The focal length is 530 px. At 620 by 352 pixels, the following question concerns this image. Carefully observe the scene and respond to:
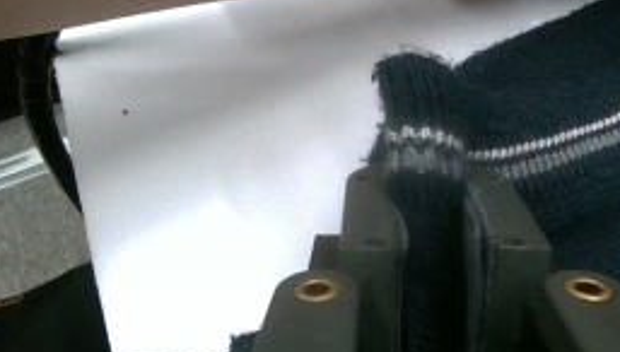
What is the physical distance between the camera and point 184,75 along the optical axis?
198 millimetres

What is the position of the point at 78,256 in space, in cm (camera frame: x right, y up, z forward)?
(-41.2, -14.7, 99.8)

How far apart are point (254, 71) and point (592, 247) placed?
5.13 inches

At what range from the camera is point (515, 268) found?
0.077 meters

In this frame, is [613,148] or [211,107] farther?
[211,107]

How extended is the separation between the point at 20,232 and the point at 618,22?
43.42 inches

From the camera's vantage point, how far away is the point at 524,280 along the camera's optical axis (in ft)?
0.253

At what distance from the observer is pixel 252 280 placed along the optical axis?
0.142 m

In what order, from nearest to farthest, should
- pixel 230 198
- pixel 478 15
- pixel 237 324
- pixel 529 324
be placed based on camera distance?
1. pixel 529 324
2. pixel 237 324
3. pixel 230 198
4. pixel 478 15

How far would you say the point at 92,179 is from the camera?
173 mm

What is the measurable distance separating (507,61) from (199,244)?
0.114m

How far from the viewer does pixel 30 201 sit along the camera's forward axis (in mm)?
1100

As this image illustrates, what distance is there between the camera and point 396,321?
3.29 inches

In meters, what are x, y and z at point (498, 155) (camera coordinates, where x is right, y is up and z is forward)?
(0.044, 0.005, 0.117)

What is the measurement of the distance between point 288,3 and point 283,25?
0.014 metres

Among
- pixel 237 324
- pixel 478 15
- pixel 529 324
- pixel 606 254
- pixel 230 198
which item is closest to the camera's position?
pixel 529 324

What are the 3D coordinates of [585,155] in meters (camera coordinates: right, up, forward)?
(0.064, 0.005, 0.115)

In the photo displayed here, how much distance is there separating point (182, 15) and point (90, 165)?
0.079 metres

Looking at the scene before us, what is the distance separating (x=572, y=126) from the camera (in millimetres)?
122

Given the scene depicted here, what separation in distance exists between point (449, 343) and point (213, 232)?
0.082 metres

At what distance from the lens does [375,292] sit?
81 mm

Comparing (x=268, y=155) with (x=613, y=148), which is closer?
(x=613, y=148)
